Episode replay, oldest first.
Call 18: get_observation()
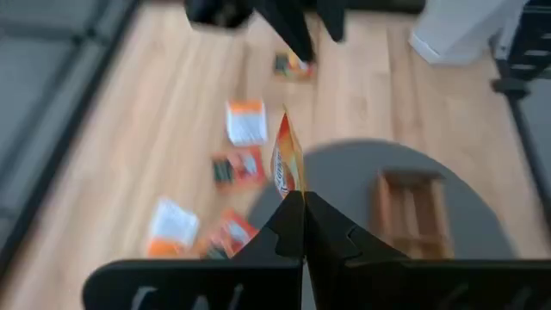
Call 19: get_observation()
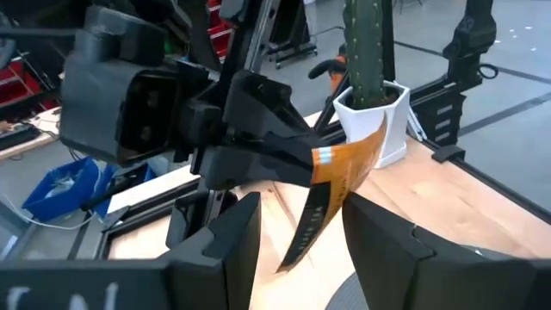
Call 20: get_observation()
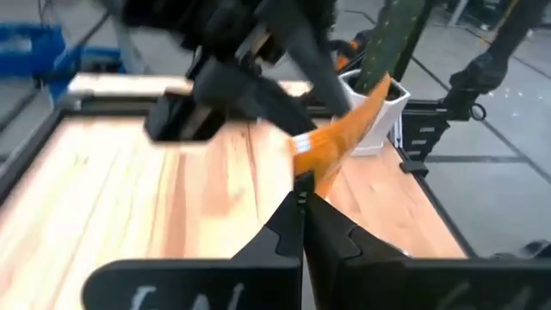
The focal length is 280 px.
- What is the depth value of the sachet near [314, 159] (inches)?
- The camera is 4 in from the sachet near [314, 159].
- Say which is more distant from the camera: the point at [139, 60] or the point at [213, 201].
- It would be the point at [139, 60].
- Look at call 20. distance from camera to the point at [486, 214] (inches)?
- 65 in, roughly.
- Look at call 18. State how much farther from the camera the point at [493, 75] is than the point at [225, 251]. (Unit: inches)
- 5 in.
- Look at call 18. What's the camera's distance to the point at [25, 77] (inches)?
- About 65 in.
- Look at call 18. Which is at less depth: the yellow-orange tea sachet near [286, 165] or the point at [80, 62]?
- Closer: the yellow-orange tea sachet near [286, 165]
